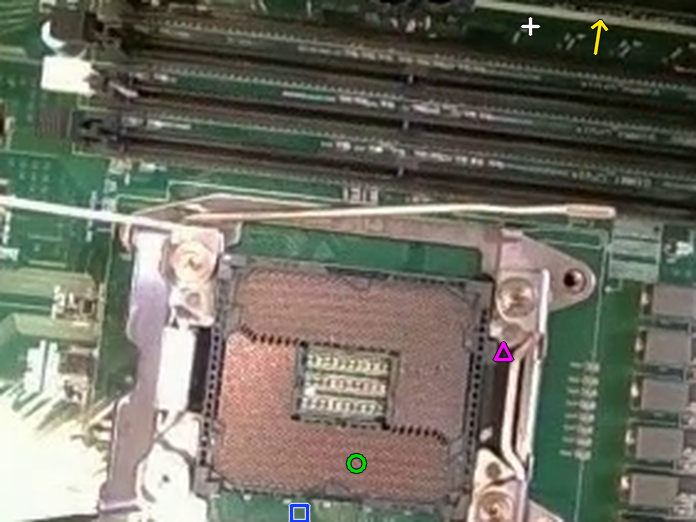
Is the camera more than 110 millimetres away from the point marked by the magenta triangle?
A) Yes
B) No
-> A) Yes
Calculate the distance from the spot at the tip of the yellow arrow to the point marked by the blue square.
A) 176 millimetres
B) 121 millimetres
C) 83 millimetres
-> B) 121 millimetres
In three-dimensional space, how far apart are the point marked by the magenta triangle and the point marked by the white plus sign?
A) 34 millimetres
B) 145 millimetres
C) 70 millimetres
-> C) 70 millimetres
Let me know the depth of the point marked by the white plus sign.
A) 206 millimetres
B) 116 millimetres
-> A) 206 millimetres
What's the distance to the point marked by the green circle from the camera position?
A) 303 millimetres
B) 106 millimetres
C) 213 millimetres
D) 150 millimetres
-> C) 213 millimetres
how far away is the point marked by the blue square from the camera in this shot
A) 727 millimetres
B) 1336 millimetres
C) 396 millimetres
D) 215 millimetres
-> D) 215 millimetres
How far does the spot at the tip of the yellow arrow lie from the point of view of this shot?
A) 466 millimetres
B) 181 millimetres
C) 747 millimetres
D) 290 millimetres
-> B) 181 millimetres
